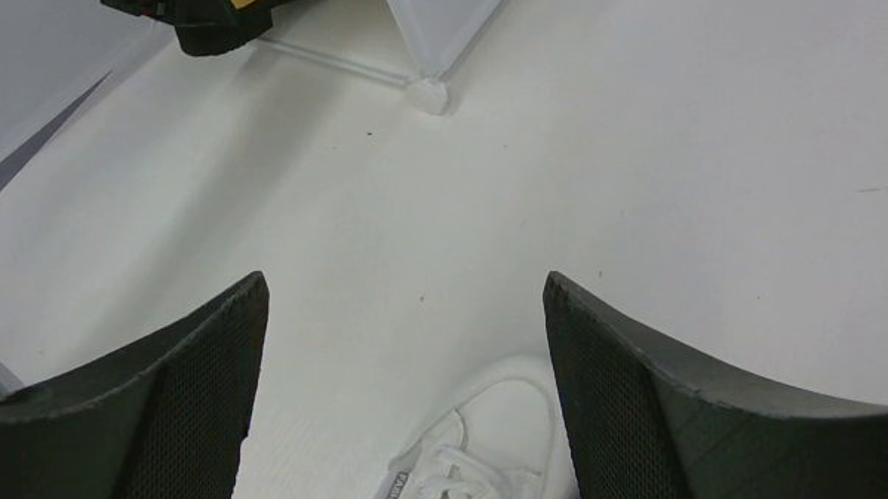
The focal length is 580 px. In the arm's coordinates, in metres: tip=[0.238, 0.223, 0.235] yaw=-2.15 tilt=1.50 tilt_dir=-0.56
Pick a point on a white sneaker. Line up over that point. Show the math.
White sneaker: at (484, 486)
Where the gripper would land: (525, 447)
Gap right in the picture ≈ -0.020 m
Gap up in the picture ≈ -0.019 m
Picture right, in the arm's axes = (cos(yaw), sin(yaw)) = (cos(-2.15), sin(-2.15)) = (-0.547, -0.837)
Picture up, in the arm's axes = (-sin(yaw), cos(yaw)) = (0.837, -0.547)
Move = gap right · picture right + gap up · picture up = -0.020 · (-0.547, -0.837) + (-0.019) · (0.837, -0.547) = (-0.005, 0.027) m
New position = tip + move = (0.238, 0.223) + (-0.005, 0.027) = (0.233, 0.250) m
Distance to move = √((-0.005)² + 0.027²) = 0.027 m
Lined up already (within 0.02 m)? 0.027 ≥ 0.02, so no
